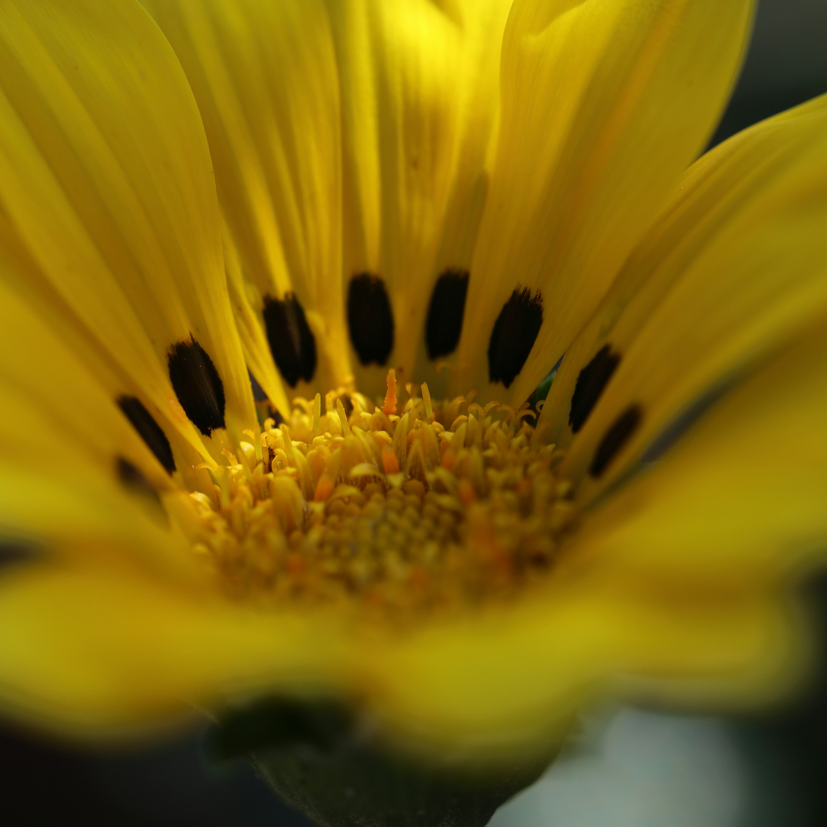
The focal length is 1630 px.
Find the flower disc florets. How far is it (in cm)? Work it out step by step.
Location: (384, 504)
Edge pixels: (198, 515), (570, 492)
Span in pixels = √((570 - 198)² + (515 - 492)²) = 373 px
Physical span ≈ 2.5 cm
Distance from the camera = focal length × physical span / span in pixels = 1630 × 2.5 / 373 = 10.9 cm
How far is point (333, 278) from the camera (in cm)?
12.5
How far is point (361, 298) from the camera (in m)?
0.124
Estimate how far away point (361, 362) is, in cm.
12.4
